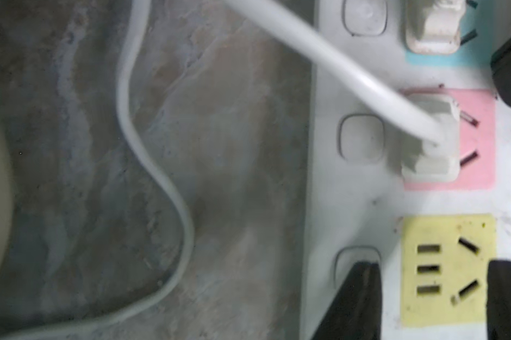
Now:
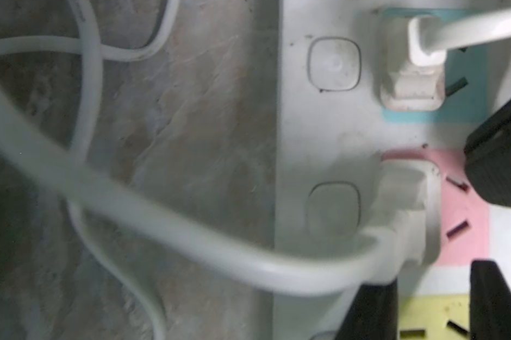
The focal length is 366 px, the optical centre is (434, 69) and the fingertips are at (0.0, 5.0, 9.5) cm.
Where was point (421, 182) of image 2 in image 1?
[443, 112]
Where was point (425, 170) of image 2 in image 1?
[448, 100]
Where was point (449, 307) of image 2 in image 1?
[461, 226]
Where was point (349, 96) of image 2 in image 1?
[377, 40]
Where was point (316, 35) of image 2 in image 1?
out of view
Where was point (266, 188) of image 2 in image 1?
[288, 120]
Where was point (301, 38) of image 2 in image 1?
out of view
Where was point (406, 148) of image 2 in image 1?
[426, 86]
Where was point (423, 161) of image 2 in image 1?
[444, 95]
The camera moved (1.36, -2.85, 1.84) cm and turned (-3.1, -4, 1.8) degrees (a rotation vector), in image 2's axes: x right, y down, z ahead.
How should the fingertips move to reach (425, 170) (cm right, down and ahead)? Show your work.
In image 1: (448, 100)
Lens distortion: small
With the camera's turn undone = (448, 100) rotated by (3.1, 4, -1.8) degrees = (474, 79)
Shift in y = 79 − 170 = -91 px
Pixels from centre = 79 − 69 = 10 px
Depth = (focal length × move down − pixels from centre × move ahead) / shift = (366 × (-2.85) − 10 × 1.84) / (-91) = (-1043.1 − 18.4) / (-91) = -1061.5 / (-91) = 11.7 cm
Right of the camera ≈ -0.3 cm
Down from the camera ≈ 3.0 cm
From the fingertips = (right, down, depth) − fingertips = (-0.3, 3.0, 11.7) − (0.0, 5.0, 9.5) = (-0.3, -2.0, 2.2) cm
Would the fingertips close on that exact spot? no
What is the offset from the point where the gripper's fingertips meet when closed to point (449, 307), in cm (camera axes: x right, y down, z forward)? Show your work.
In image 1: (461, 226)
Lens distortion: small
With the camera's turn undone = (461, 226) rotated by (3.1, 4, -1.8) degrees = (491, 203)
Shift in y = 203 − 307 = -104 px
Pixels from centre = 203 − 69 = 134 px
Depth = (focal length × move down − pixels from centre × move ahead) / shift = (366 × (-2.85) − 134 × 1.84) / (-104) = (-1043.1 − 246.56) / (-104) = -1289.66 / (-104) = 12.4 cm
Right of the camera ≈ 0.5 cm
Down from the camera ≈ 7.6 cm
From the fingertips = (right, down, depth) − fingertips = (0.5, 7.6, 12.4) − (0.0, 5.0, 9.5) = (0.5, 2.6, 2.9) cm
Would the fingertips close on that exact spot? no
